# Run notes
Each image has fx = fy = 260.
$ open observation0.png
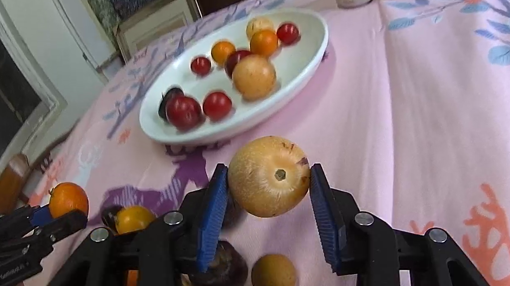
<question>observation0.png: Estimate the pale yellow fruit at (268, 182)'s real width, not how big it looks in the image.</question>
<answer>1.5 in</answer>
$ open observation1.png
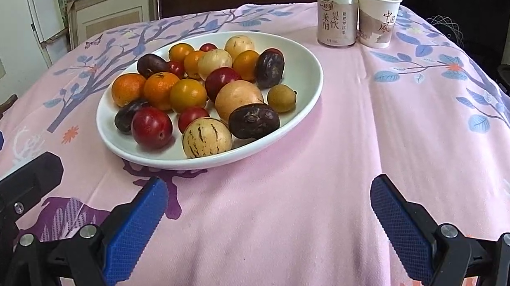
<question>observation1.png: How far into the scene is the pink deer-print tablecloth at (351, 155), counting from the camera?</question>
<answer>8.2 in</answer>
